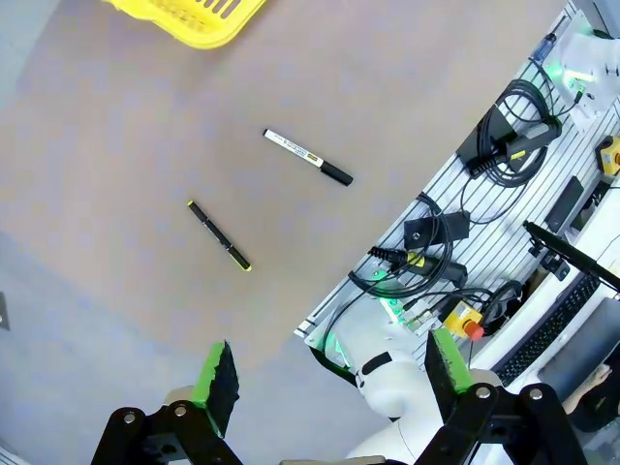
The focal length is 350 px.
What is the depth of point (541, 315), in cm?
80.2
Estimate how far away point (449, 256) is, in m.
0.697
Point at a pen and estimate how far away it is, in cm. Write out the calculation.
Location: (219, 235)
Edges: (189, 202), (249, 270)
Size in the image = sqrt((249 - 189)^2 + (270 - 202)^2) = 91 px
True size: about 13.3 cm
Depth = focal length * true size / size in the image = 350 * 13.3 / 91 = 51.2 cm
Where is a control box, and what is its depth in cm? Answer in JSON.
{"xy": [455, 310], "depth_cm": 75.5}
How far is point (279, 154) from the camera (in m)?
0.457
